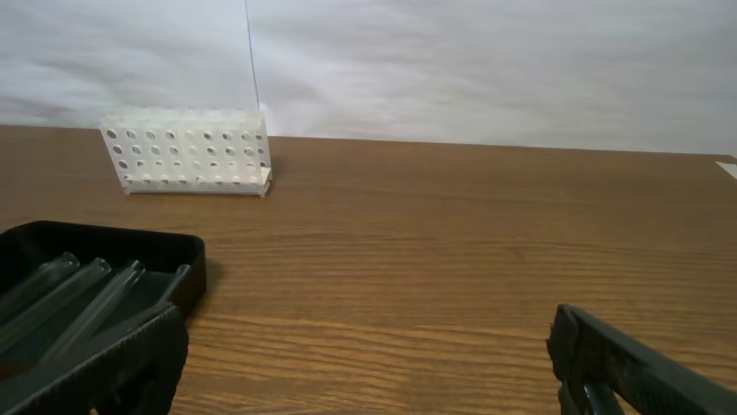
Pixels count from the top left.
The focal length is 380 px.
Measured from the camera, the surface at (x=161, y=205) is 0.451 m away.
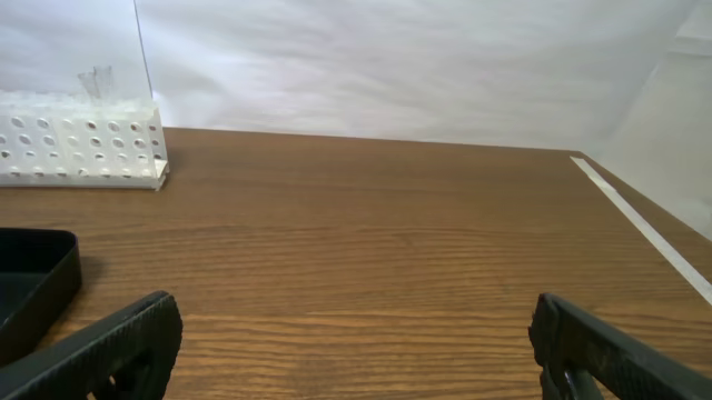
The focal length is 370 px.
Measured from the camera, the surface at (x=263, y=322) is 0.294 m away.
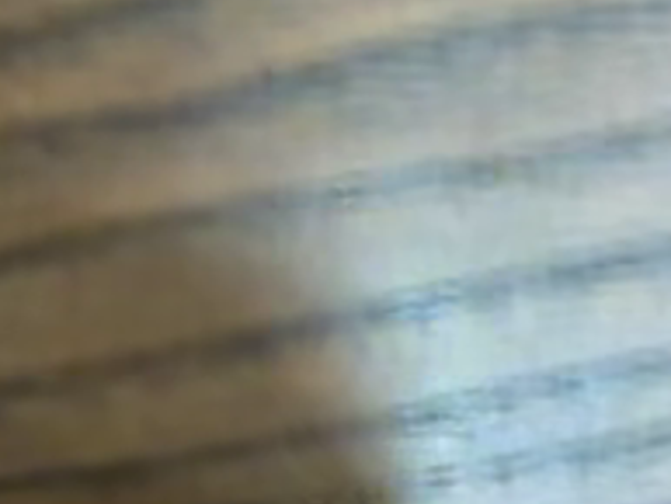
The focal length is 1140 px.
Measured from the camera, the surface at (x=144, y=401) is 0.091 m away.
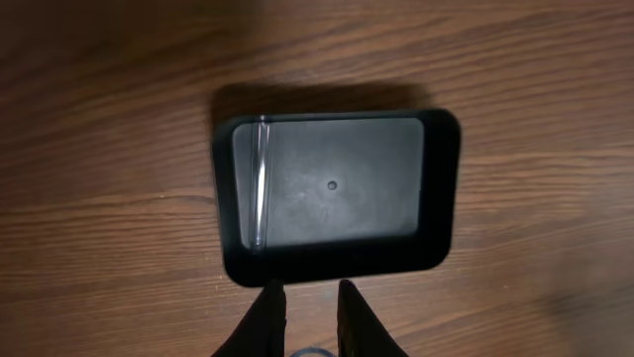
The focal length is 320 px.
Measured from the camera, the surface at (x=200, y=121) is 0.253 m away.
